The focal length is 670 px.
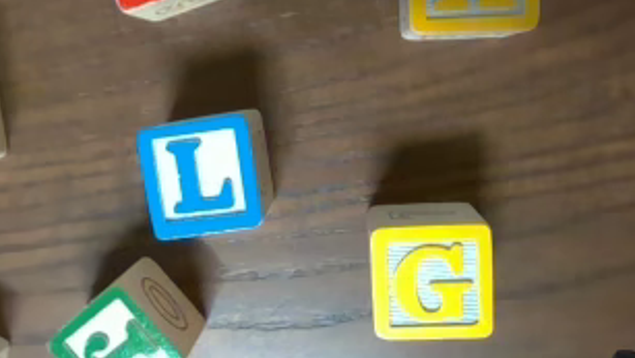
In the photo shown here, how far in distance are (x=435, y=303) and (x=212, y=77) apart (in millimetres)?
91

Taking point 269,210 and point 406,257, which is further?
point 269,210

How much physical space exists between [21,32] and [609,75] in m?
0.17

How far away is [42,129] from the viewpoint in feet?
0.68

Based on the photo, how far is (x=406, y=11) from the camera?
0.17 meters

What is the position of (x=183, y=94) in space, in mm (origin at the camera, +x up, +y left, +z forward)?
(26, 41, 202)

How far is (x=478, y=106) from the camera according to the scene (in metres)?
0.20

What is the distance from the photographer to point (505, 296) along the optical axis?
207mm

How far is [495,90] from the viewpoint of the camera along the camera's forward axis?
0.20 m

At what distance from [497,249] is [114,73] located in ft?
0.42

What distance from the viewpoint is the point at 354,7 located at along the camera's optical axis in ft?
0.64

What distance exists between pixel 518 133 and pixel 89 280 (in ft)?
0.46

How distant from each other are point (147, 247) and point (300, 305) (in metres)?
0.05

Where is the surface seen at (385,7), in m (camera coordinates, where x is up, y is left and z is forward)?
(0.049, -0.019, 0.196)

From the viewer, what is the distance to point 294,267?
0.685 ft

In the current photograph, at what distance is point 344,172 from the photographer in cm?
20.4

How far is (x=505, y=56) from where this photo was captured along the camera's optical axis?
0.20 metres

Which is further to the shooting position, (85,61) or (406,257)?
(85,61)

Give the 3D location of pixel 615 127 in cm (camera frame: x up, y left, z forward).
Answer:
(1.4, -8.2, 19.8)

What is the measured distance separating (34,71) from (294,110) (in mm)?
83

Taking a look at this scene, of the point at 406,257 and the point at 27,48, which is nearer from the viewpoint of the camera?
the point at 406,257
